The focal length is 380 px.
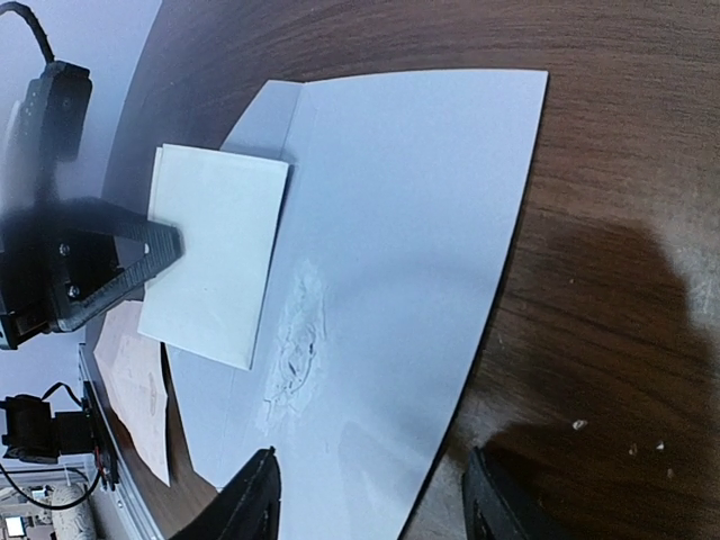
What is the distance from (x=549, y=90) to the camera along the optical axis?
89 millimetres

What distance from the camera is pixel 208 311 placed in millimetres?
166

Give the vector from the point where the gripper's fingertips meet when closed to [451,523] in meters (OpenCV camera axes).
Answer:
(0.024, 0.023, 0.003)

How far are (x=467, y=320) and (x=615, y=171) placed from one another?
5.5cm

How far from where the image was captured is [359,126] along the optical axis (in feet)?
0.436

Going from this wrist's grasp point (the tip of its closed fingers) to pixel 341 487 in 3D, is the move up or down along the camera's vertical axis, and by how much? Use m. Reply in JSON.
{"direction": "down", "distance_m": 0.026}

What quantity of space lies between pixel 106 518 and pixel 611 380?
2.441 ft

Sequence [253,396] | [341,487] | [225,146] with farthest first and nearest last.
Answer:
[225,146], [253,396], [341,487]

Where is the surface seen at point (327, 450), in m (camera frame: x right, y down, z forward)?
(-0.014, 0.067, 0.129)

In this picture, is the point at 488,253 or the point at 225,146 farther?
the point at 225,146

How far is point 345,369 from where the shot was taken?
12.6cm

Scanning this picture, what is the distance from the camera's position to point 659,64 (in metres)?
0.068

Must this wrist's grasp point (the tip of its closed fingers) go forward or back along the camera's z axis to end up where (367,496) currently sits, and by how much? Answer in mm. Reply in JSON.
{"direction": "forward", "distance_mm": 24}

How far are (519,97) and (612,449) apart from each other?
96 mm

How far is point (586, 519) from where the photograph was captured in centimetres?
7.1

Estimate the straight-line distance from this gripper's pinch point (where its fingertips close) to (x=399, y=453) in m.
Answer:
0.020

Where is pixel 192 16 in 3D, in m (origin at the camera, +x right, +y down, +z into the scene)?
(-0.182, -0.265, 0.314)

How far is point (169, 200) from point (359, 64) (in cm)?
10.4

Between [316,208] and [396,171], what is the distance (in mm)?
37

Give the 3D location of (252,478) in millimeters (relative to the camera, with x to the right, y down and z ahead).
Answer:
(-26, 48, 75)

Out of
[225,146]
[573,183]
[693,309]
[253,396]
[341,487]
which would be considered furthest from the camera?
[225,146]

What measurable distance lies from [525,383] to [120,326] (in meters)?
0.346

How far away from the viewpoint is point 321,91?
150 millimetres

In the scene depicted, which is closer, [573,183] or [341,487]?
[573,183]

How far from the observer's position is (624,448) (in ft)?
0.226

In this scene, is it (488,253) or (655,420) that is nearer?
(655,420)

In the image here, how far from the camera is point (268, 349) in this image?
0.508 feet
